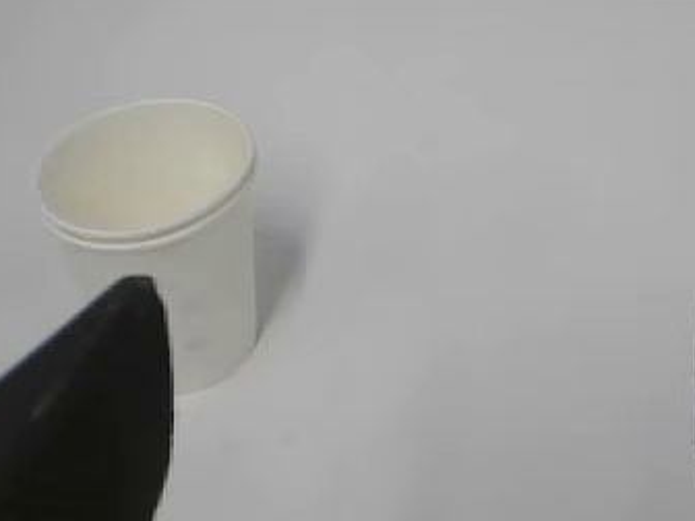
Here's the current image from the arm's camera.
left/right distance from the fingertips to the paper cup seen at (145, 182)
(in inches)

4.2 in left

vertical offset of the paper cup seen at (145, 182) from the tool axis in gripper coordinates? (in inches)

4.4 in down

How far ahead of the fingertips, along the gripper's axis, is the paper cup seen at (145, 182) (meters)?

0.250 m

